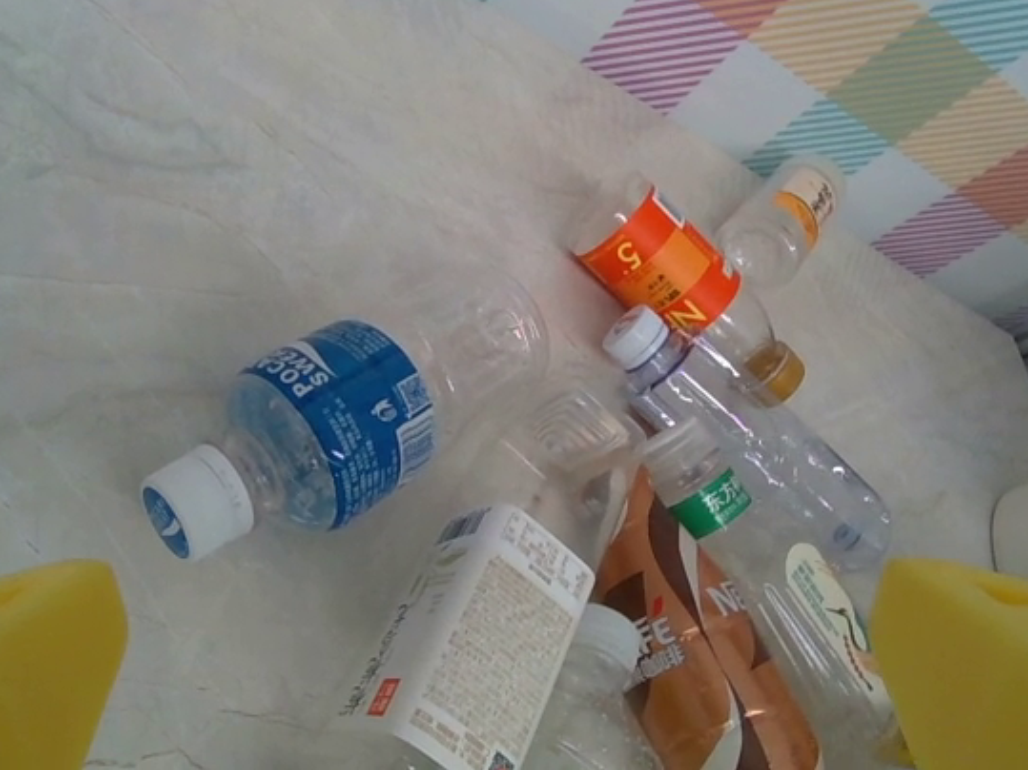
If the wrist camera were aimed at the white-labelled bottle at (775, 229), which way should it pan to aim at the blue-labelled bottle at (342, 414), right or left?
Left
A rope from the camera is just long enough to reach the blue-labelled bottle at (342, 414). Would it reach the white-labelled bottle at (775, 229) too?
No
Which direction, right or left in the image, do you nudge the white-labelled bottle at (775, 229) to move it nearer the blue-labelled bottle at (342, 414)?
Left
